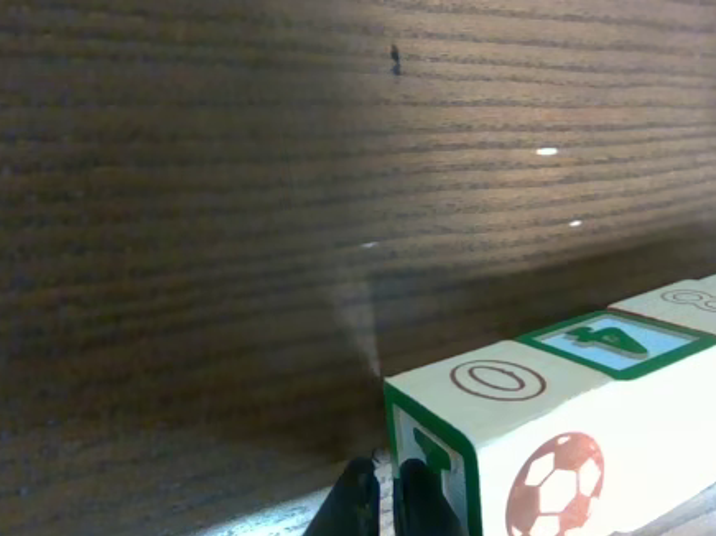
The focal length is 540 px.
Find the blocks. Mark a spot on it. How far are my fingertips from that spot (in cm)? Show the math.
Where the fingertips would meet: at (381, 486), depth ≈ 9.5 cm
Blocks: at (631, 410), depth ≈ 9.2 cm
Forward = object depth - fingertip depth = 9.2 - 9.5 = -0.3 cm
Right of the fingertips ≈ 4.3 cm
Down from the fingertips ≈ -1.4 cm
Straight-line distance = √(forward² + right² + down²) = √((-0.3)² + 4.3² + (-1.4)²) = 4.5 cm
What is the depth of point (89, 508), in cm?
8.1
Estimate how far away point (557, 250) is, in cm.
11.8
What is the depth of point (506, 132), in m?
0.106
